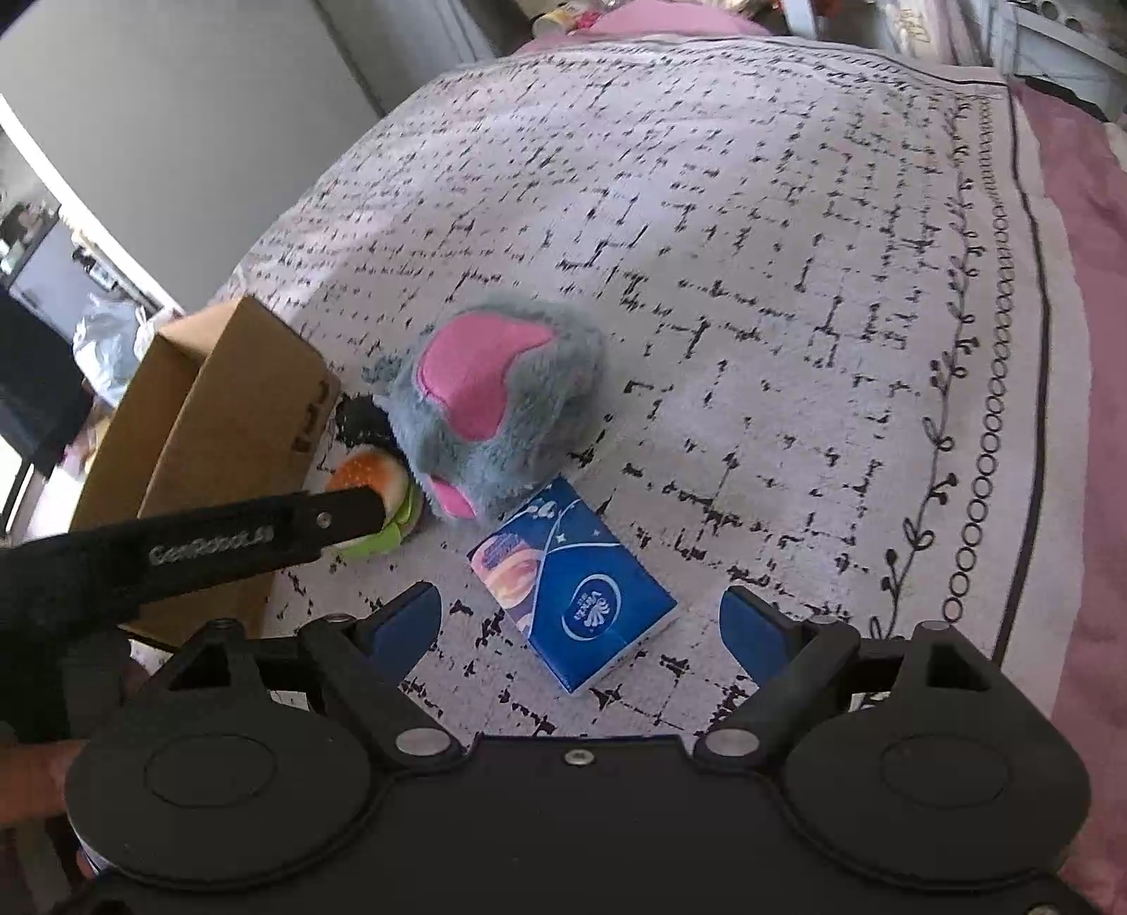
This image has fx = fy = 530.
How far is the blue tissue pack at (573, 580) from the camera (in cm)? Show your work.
Physical size ≈ 4.9 cm
Opposite edges: (517, 626), (620, 543)
Size in the image = √((620 − 517)² + (626 − 543)²) = 132 px
Distance = focal length × physical size / size in the image = 530 × 4.9 / 132 = 19.7 cm
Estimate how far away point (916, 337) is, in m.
0.214
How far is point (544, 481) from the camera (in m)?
0.207
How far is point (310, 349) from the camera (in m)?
0.287
